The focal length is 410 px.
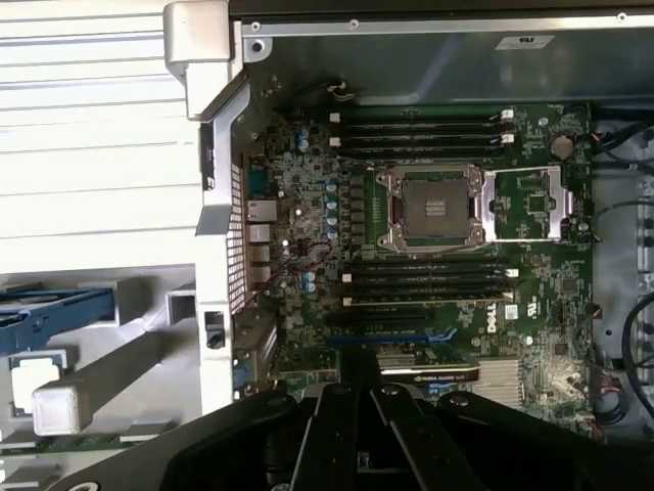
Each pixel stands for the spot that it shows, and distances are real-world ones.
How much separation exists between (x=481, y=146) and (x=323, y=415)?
316 mm

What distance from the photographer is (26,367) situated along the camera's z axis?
361mm

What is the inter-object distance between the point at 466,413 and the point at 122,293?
0.320m

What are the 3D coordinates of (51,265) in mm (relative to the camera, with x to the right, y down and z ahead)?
(-261, 14, 377)

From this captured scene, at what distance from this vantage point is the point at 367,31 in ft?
0.676

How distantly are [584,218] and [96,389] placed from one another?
410 millimetres

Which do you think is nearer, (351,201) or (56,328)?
(56,328)

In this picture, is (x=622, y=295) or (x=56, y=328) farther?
(x=622, y=295)

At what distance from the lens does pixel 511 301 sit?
1.179 feet

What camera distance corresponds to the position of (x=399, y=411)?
0.342 ft

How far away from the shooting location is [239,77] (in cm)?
21.0

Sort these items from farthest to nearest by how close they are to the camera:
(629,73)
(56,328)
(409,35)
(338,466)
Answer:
(629,73) → (56,328) → (409,35) → (338,466)

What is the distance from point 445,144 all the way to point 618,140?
167 millimetres

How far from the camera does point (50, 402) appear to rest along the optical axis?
0.782 feet

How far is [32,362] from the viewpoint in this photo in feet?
1.188

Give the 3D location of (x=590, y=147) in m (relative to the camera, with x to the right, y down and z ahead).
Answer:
(0.235, -0.092, 0.358)

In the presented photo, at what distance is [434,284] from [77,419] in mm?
281

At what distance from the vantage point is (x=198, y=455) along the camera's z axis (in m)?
0.088

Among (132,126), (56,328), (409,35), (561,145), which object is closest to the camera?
(409,35)

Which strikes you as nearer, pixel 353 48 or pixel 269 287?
pixel 353 48

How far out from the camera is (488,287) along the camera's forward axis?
355mm

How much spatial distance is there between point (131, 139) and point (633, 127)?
46.5 cm

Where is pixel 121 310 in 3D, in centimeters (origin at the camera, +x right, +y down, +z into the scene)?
(-17.6, 5.1, 34.1)
